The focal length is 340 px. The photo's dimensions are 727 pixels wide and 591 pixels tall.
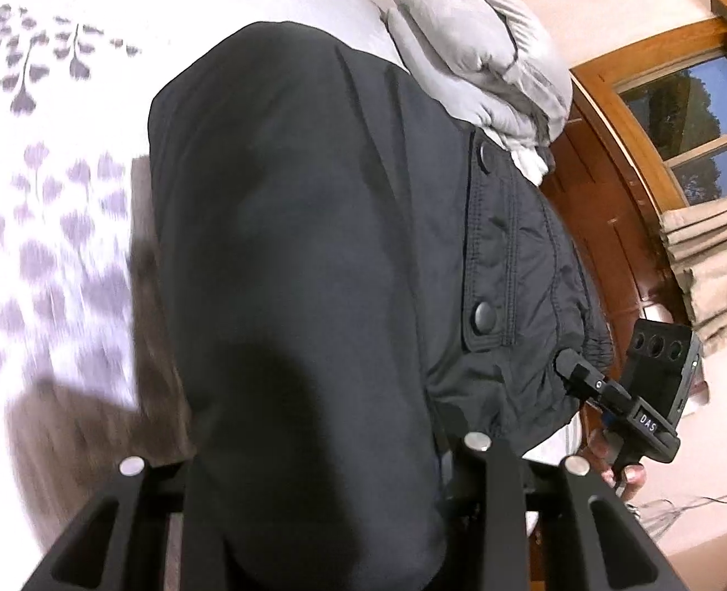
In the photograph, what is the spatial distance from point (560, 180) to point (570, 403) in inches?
54.25

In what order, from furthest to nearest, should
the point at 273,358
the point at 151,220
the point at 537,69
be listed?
the point at 537,69, the point at 151,220, the point at 273,358

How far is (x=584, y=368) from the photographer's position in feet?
0.621

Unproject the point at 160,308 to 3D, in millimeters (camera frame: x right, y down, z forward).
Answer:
(-114, 7, 167)

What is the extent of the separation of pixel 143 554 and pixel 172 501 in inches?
0.73

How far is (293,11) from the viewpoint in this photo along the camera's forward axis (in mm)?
474

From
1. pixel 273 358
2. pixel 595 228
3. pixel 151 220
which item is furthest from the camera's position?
pixel 595 228

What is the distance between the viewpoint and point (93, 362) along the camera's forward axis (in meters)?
0.125

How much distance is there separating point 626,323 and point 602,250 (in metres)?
0.301

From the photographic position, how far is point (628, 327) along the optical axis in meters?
0.996

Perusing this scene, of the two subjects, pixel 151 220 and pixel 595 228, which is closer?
pixel 151 220

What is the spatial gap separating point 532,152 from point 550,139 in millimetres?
93

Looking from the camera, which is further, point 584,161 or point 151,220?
point 584,161

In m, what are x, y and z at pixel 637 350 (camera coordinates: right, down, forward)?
(0.258, 0.051, 0.239)

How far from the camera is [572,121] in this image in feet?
4.093

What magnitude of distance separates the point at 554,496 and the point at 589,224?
143.3cm

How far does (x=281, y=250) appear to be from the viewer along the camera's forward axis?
2.89 inches

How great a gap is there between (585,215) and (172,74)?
1438mm

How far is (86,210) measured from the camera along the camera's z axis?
14.3 cm

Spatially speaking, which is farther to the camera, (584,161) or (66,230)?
(584,161)

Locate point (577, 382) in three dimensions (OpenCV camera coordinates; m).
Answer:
(0.145, 0.058, 0.191)

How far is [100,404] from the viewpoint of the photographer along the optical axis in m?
0.120

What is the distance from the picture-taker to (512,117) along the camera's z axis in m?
0.891
